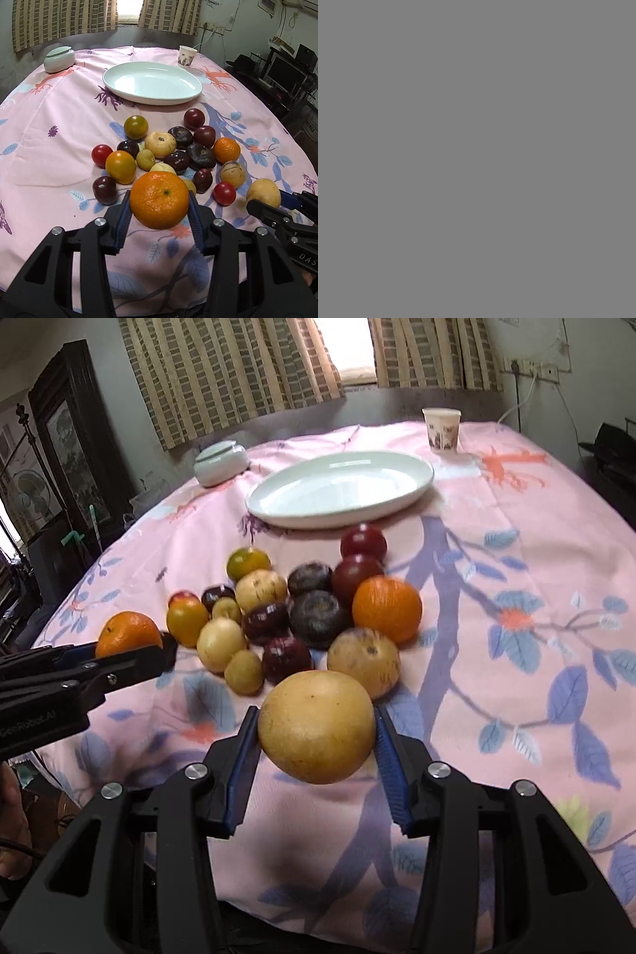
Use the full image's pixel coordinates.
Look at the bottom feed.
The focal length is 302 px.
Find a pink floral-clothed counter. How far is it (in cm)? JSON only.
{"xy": [542, 553], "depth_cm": 21.5}
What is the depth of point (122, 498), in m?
1.37
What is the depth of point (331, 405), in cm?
98.0
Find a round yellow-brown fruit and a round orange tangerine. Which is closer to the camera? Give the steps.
Round yellow-brown fruit: pixel (316, 727), depth ≈ 9.4 cm
Round orange tangerine: pixel (127, 631), depth ≈ 14.4 cm
Depths: 9.4 < 14.4
Answer: round yellow-brown fruit
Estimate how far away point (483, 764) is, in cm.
12.8
